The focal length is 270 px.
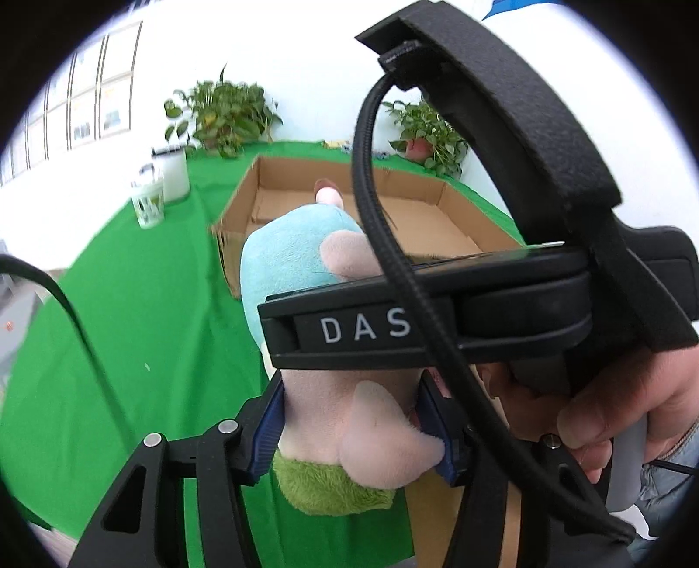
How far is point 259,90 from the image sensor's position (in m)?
0.917

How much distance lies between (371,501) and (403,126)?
5.160ft

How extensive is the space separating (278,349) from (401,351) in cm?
4.0

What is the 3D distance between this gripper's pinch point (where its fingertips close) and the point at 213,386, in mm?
152

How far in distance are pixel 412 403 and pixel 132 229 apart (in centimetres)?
55.4

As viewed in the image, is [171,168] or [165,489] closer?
[165,489]

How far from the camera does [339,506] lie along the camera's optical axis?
0.311ft

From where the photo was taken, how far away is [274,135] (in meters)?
1.144

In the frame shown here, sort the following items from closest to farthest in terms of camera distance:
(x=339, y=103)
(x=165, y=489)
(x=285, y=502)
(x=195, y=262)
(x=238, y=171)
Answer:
(x=165, y=489)
(x=285, y=502)
(x=195, y=262)
(x=238, y=171)
(x=339, y=103)

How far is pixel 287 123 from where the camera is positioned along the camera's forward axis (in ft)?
3.673

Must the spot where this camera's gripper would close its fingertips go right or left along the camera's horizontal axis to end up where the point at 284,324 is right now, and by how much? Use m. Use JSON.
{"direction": "left", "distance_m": 0.021}

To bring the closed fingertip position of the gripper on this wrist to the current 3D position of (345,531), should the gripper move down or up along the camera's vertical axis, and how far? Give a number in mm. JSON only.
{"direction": "down", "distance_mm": 129}

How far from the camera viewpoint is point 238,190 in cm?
32.2

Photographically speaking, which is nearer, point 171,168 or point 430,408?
point 430,408

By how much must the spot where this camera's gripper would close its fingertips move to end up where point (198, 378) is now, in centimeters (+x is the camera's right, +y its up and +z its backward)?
(-14.1, -3.3, -7.7)

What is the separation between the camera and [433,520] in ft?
0.509

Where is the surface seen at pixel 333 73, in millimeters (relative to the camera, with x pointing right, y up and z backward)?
(-103, 1150, -973)

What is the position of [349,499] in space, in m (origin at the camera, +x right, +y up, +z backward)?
(-0.002, -0.085, -0.095)

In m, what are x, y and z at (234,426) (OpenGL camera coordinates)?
(-0.038, -0.039, -0.075)

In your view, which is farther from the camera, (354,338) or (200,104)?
(200,104)

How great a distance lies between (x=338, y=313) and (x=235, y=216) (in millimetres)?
311

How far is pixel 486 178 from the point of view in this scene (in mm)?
1016

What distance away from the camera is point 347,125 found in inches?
46.80

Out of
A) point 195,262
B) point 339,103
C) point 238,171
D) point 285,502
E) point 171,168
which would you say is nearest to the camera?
point 285,502

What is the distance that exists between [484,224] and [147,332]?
605 mm

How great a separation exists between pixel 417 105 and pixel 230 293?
53.62 inches

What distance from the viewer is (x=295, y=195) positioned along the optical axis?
0.535 meters
